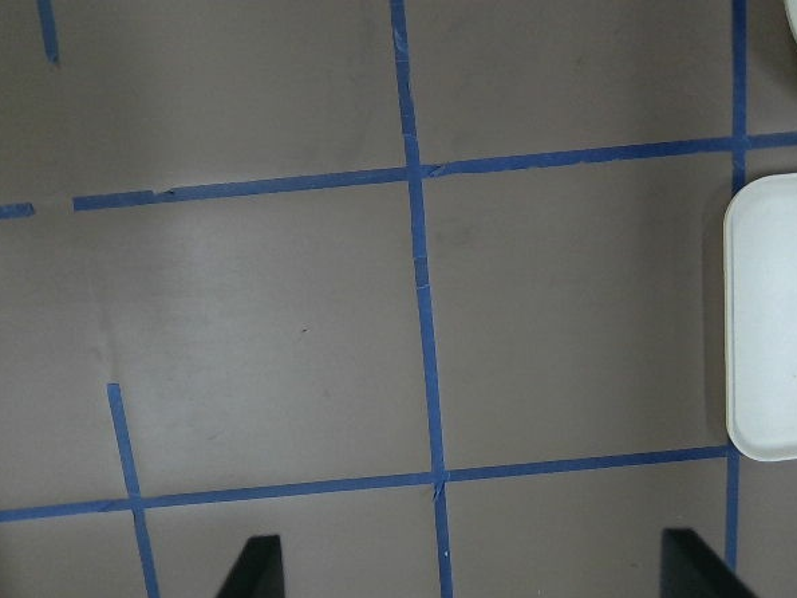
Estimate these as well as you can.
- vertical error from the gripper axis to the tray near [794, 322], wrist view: Up 2.5cm.
